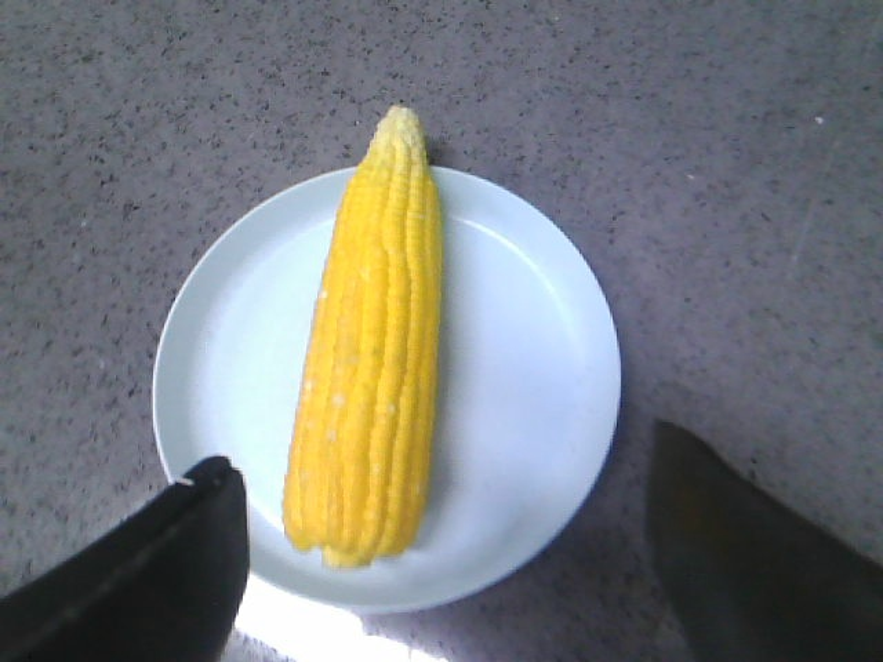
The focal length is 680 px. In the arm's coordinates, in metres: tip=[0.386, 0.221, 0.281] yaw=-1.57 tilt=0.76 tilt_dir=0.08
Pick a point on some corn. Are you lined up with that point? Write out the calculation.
Corn: pixel (356, 479)
Going straight down, the gripper lands at: (484, 553)
Offset right in the picture ≈ -0.040 m
Offset up in the picture ≈ 0.022 m
Picture right, in the arm's axes = (cos(yaw), sin(yaw)) = (cos(-1.57), sin(-1.57)) = (0.001, -1.000)
Picture up, in the arm's axes = (-sin(yaw), cos(yaw)) = (1.000, 0.001)
Move = offset right × picture right + offset up × picture up = -0.040 × (0.001, -1.000) + 0.022 × (1.000, 0.001) = (0.022, 0.040) m
Target = tip + move = (0.386, 0.221) + (0.022, 0.040) = (0.408, 0.261) m
Length of the move = √(0.022² + 0.040²) = 0.046 m
Lined up (within 0.02 m)? 0.046 ≥ 0.02, so no
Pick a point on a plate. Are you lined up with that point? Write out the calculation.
Plate: pixel (529, 352)
Going straight down, the gripper lands at: (484, 553)
Offset right in the picture ≈ 0.022 m
Offset up in the picture ≈ 0.079 m
Picture right, in the arm's axes = (cos(yaw), sin(yaw)) = (cos(-1.57), sin(-1.57)) = (0.001, -1.000)
Picture up, in the arm's axes = (-sin(yaw), cos(yaw)) = (1.000, 0.001)
Move = offset right × picture right + offset up × picture up = 0.022 × (0.001, -1.000) + 0.079 × (1.000, 0.001) = (0.079, -0.022) m
Target = tip + move = (0.386, 0.221) + (0.079, -0.022) = (0.465, 0.199) m
Length of the move = √(0.079² + (-0.022)²) = 0.082 m
Lined up (within 0.02 m)? 0.082 ≥ 0.02, so no
